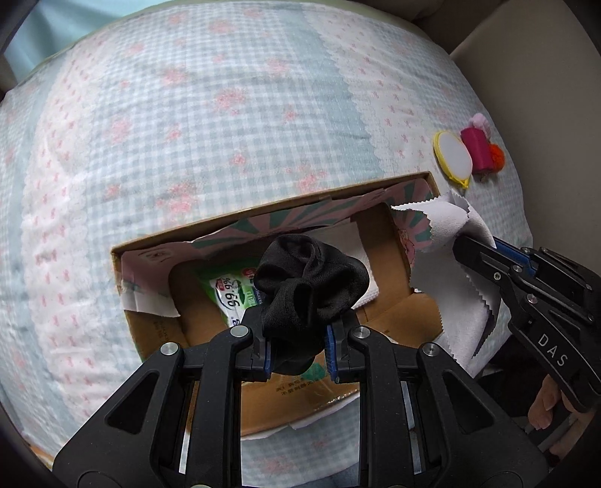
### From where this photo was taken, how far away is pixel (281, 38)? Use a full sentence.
The depth of pixel (281, 38) is 0.32 m.

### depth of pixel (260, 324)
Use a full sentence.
The camera sees pixel (260, 324) at a depth of 0.09 m.

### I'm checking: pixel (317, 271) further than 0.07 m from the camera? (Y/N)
Y.

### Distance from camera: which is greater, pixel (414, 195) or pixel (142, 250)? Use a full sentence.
Comparing how far pixel (414, 195) and pixel (142, 250) are from the camera, the farther is pixel (414, 195).

